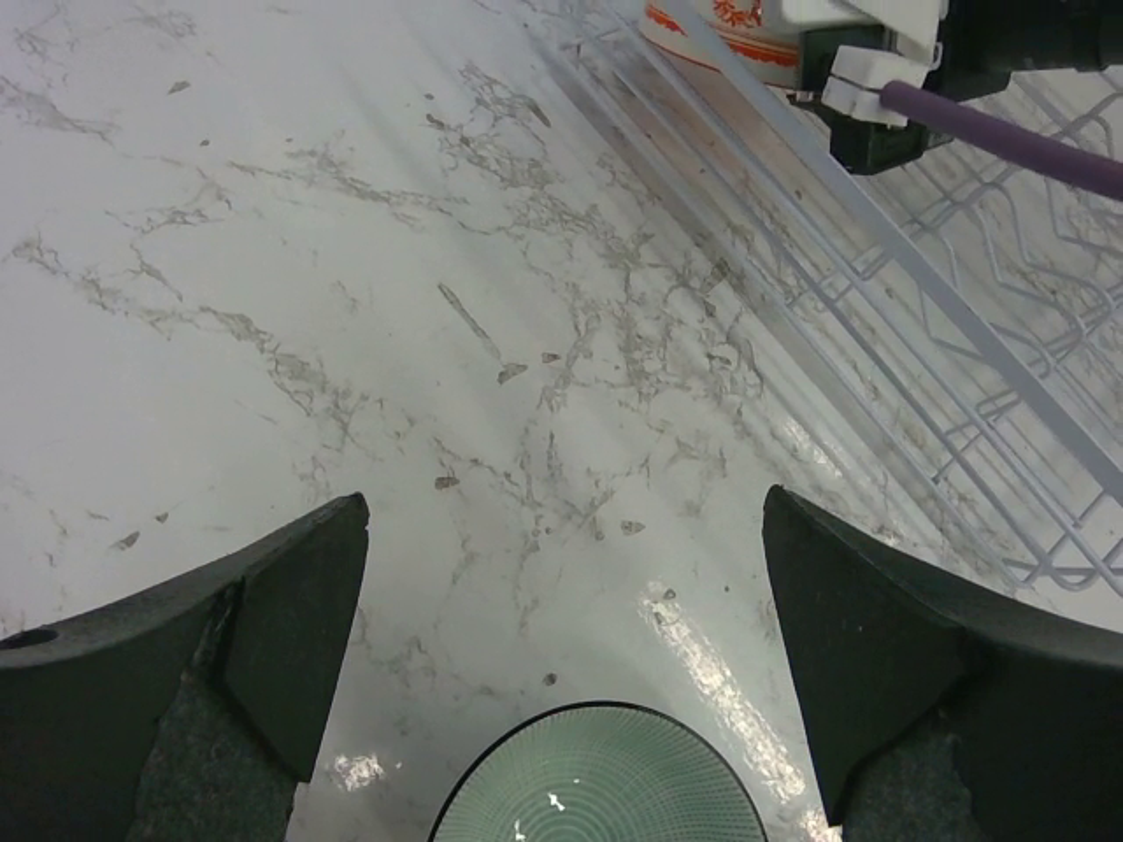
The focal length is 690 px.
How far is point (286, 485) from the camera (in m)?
0.29
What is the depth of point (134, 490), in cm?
27.6
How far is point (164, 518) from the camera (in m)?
0.28
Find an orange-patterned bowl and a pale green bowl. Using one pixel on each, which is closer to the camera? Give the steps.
Orange-patterned bowl: at (746, 39), depth ~ 29.6 cm
Pale green bowl: at (602, 770), depth ~ 25.5 cm
Compare the depths: 25.5 < 29.6
Answer: pale green bowl
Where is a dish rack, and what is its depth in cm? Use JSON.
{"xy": [890, 325], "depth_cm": 37.9}
